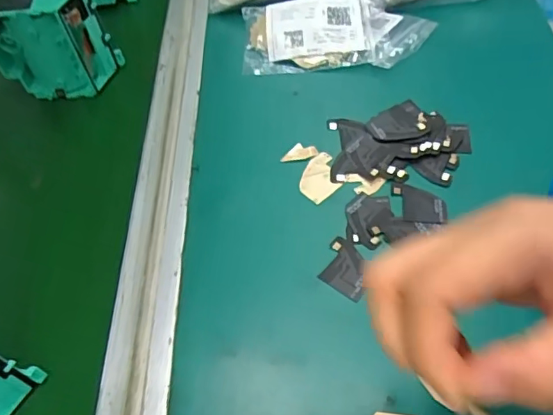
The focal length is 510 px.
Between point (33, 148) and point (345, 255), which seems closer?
point (345, 255)

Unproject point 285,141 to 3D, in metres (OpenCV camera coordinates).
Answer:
(0.009, -0.047, 0.382)

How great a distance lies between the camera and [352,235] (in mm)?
324

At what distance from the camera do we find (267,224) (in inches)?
13.09

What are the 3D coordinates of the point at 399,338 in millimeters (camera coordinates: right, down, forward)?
(41, 43, 163)

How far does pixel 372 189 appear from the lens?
0.347 m

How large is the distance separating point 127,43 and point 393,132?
286 mm

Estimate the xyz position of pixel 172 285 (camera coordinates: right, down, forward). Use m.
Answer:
(-0.062, 0.048, 0.321)

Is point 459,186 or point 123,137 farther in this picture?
point 123,137

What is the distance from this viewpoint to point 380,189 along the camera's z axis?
0.347 meters

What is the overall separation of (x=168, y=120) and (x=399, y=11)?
0.740 feet

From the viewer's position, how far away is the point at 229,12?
47.6 centimetres

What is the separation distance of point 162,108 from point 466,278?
320 mm

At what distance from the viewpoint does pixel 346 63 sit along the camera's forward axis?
1.398ft

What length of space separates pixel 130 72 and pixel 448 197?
328 millimetres

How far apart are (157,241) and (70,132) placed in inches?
8.40

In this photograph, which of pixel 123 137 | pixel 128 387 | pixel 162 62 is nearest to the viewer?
pixel 128 387

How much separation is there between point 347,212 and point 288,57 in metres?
0.163

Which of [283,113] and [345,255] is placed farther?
[283,113]

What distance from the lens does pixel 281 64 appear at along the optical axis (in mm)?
435

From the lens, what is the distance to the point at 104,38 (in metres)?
0.443

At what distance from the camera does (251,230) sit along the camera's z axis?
1.086 ft

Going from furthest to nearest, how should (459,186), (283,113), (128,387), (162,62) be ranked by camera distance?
(162,62)
(283,113)
(459,186)
(128,387)
